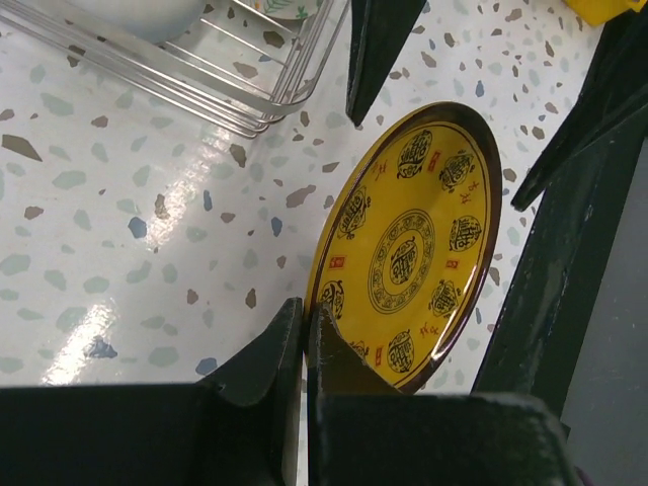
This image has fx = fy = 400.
The range from the camera to the spot at [265, 296] is 316 millimetres.
The spot at [191, 320] and the spot at [265, 296] sit about 58 millimetres from each other.
In the depth comparison of the spot at [300, 471] and the spot at [191, 320], the closer one is the spot at [300, 471].
From the lens, the spot at [97, 191] is about 281 millimetres away.
From the viewpoint, the spot at [591, 243] is farther than the spot at [104, 308] by approximately 173 millimetres.
